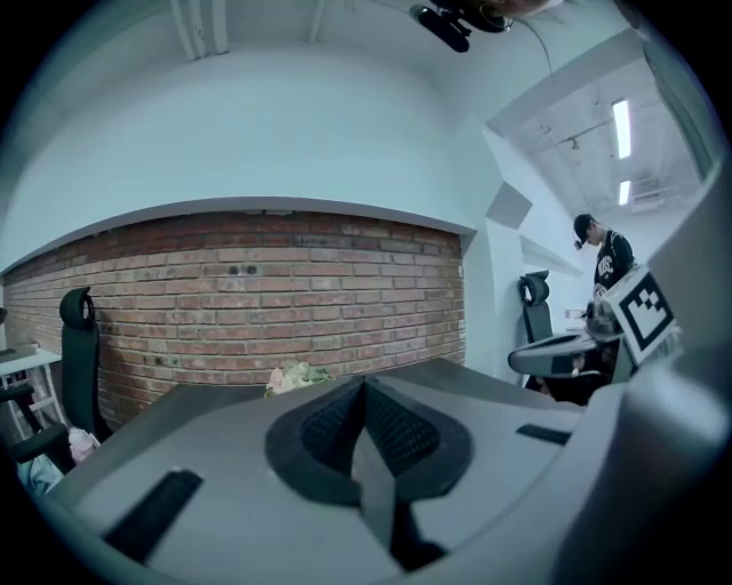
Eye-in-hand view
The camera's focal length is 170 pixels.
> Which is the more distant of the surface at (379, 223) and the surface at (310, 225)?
surface at (379, 223)
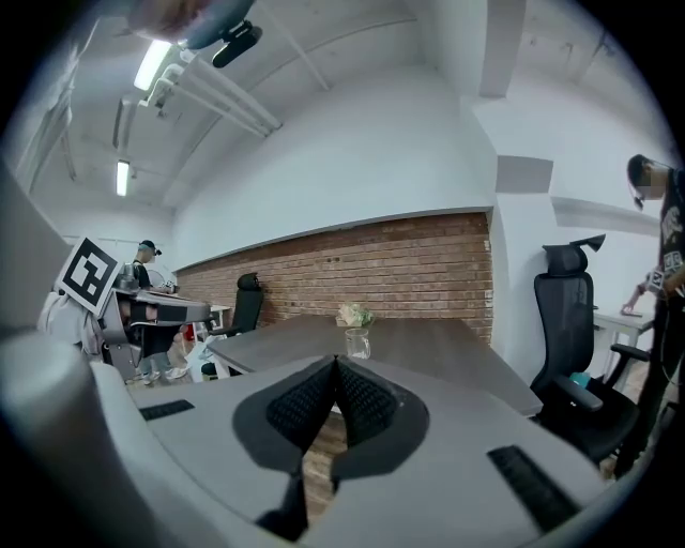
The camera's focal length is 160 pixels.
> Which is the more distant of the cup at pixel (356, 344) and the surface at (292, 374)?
cup at pixel (356, 344)
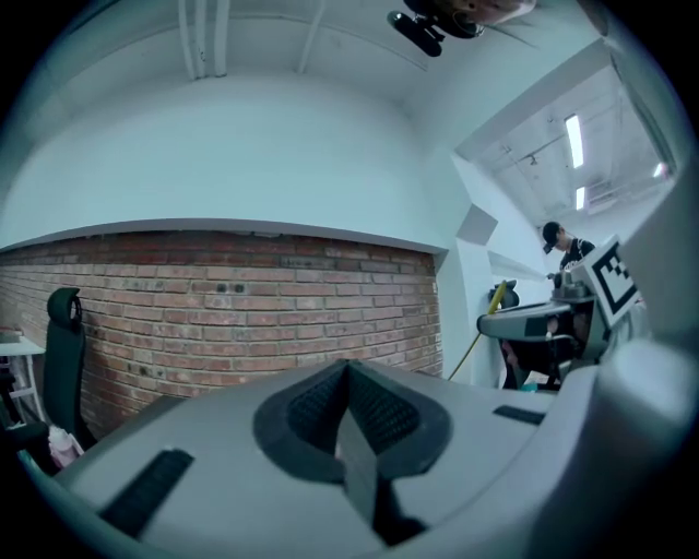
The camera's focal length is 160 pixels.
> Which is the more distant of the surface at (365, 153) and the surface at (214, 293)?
surface at (365, 153)
